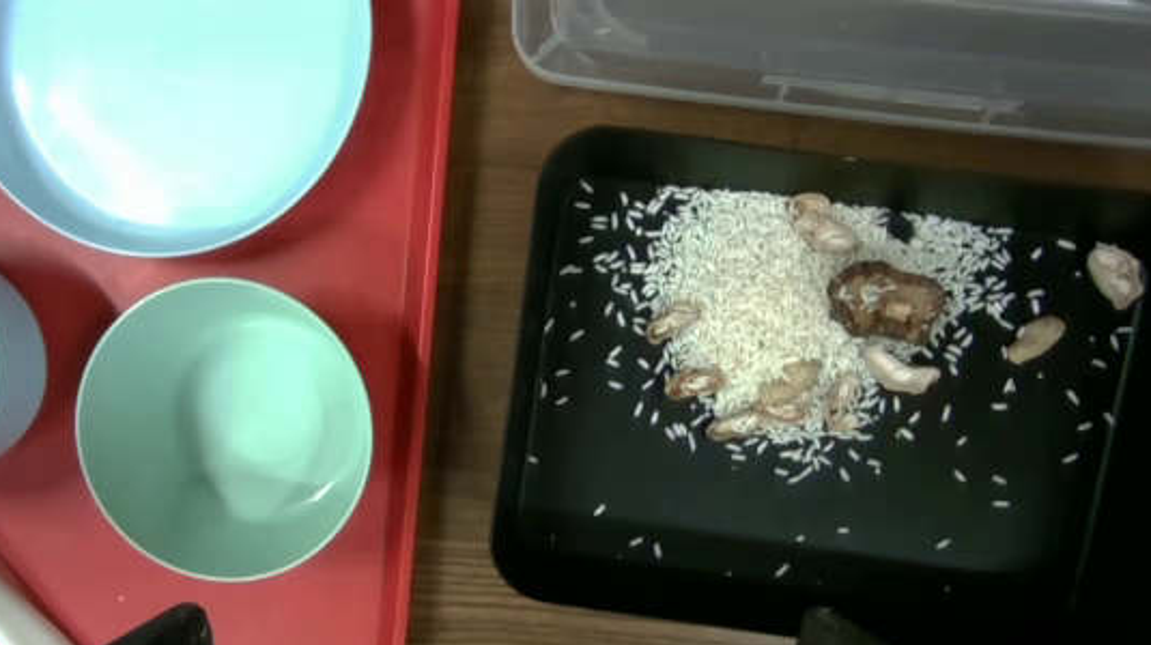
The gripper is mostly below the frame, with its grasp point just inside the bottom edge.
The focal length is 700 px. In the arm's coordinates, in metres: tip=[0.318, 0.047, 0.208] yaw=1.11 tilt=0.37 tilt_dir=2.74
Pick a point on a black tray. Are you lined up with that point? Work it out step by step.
Black tray: at (1050, 594)
Going straight down, the gripper lands at: (514, 437)
Gap right in the picture ≈ 0.234 m
Gap up in the picture ≈ -0.069 m
Picture right, in the arm's axes = (cos(yaw), sin(yaw)) = (cos(1.11), sin(1.11)) = (0.445, 0.896)
Picture up, in the arm's axes = (-sin(yaw), cos(yaw)) = (-0.896, 0.445)
Move = gap right * picture right + gap up * picture up = 0.234 * (0.445, 0.896) + (-0.069) * (-0.896, 0.445) = (0.166, 0.179) m
New position = tip + move = (0.318, 0.047) + (0.166, 0.179) = (0.484, 0.226) m
Length of the move = sqrt(0.166^2 + 0.179^2) = 0.244 m
Lined up (within 0.02 m)? 0.244 >= 0.02, so no
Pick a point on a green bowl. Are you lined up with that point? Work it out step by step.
Green bowl: at (222, 400)
Going straight down, the gripper lands at: (514, 437)
Gap right in the picture ≈ -0.132 m
Gap up in the picture ≈ 0.014 m
Picture right, in the arm's axes = (cos(yaw), sin(yaw)) = (cos(1.11), sin(1.11)) = (0.445, 0.896)
Picture up, in the arm's axes = (-sin(yaw), cos(yaw)) = (-0.896, 0.445)
Move = gap right * picture right + gap up * picture up = -0.132 * (0.445, 0.896) + 0.014 * (-0.896, 0.445) = (-0.071, -0.112) m
New position = tip + move = (0.318, 0.047) + (-0.071, -0.112) = (0.247, -0.065) m
Length of the move = sqrt((-0.071)^2 + (-0.112)^2) = 0.133 m
Lined up (within 0.02 m)? 0.133 >= 0.02, so no
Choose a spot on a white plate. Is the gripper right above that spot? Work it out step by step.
White plate: at (155, 110)
Going straight down, the gripper lands at: (514, 437)
Gap right in the picture ≈ -0.159 m
Gap up in the picture ≈ 0.142 m
Picture right, in the arm's axes = (cos(yaw), sin(yaw)) = (cos(1.11), sin(1.11)) = (0.445, 0.896)
Picture up, in the arm's axes = (-sin(yaw), cos(yaw)) = (-0.896, 0.445)
Move = gap right * picture right + gap up * picture up = -0.159 * (0.445, 0.896) + 0.142 * (-0.896, 0.445) = (-0.198, -0.079) m
New position = tip + move = (0.318, 0.047) + (-0.198, -0.079) = (0.120, -0.032) m
Length of the move = sqrt((-0.198)^2 + (-0.079)^2) = 0.213 m
Lined up (within 0.02 m)? 0.213 >= 0.02, so no
